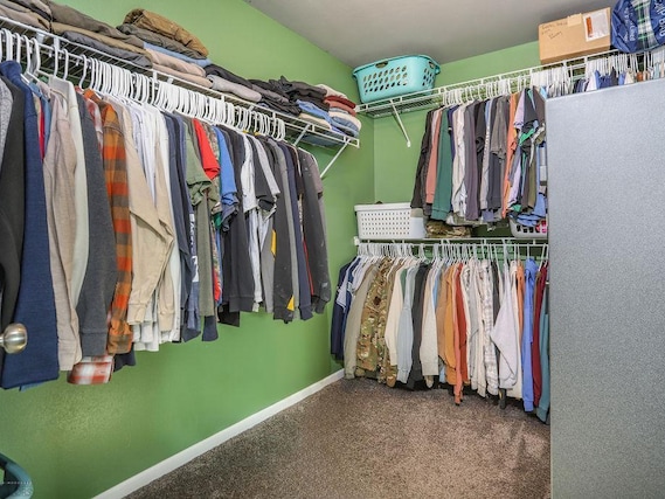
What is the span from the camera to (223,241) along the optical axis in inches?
59.3

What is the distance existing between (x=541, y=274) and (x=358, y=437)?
1.42m

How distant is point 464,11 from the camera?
2.29 metres

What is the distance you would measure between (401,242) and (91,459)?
7.42ft

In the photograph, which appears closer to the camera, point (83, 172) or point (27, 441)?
point (83, 172)

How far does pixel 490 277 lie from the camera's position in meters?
2.46

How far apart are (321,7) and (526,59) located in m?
1.49

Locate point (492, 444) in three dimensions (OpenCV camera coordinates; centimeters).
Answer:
(83, 101, 201)

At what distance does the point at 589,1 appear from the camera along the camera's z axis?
86.2 inches

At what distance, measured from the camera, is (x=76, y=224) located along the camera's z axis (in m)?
1.03

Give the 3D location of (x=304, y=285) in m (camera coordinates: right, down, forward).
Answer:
(-0.12, 0.16, 1.71)

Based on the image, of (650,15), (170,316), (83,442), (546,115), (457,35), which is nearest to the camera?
(546,115)

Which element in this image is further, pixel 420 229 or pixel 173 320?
pixel 420 229

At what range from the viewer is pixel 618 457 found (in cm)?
83

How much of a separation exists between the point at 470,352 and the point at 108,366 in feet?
6.68

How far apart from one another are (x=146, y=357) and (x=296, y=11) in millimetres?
2038

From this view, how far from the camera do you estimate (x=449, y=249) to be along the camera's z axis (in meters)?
2.83

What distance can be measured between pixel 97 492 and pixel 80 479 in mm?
106

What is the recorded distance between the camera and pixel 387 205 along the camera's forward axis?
9.37 feet

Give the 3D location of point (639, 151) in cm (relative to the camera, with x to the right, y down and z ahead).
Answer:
(66, -21, 83)

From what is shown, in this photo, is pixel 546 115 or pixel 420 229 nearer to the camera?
pixel 546 115

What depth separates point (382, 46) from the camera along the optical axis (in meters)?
2.72

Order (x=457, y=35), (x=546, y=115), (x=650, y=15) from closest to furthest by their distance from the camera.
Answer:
1. (x=546, y=115)
2. (x=650, y=15)
3. (x=457, y=35)
